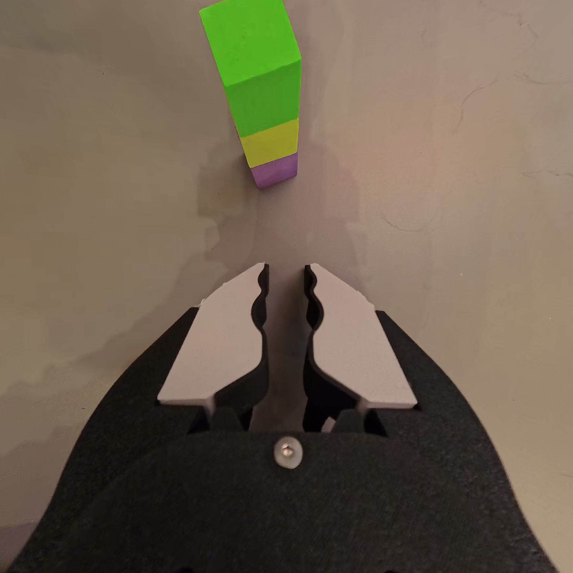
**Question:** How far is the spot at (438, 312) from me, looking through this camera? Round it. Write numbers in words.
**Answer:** fifteen centimetres

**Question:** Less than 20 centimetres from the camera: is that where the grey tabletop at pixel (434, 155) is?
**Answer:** yes

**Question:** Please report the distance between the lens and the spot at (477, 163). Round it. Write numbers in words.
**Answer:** fifteen centimetres

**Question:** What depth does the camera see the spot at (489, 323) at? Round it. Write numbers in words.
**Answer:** fifteen centimetres

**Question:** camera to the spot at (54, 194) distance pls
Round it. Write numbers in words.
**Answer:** fifteen centimetres

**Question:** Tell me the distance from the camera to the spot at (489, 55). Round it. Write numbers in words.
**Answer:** fifteen centimetres

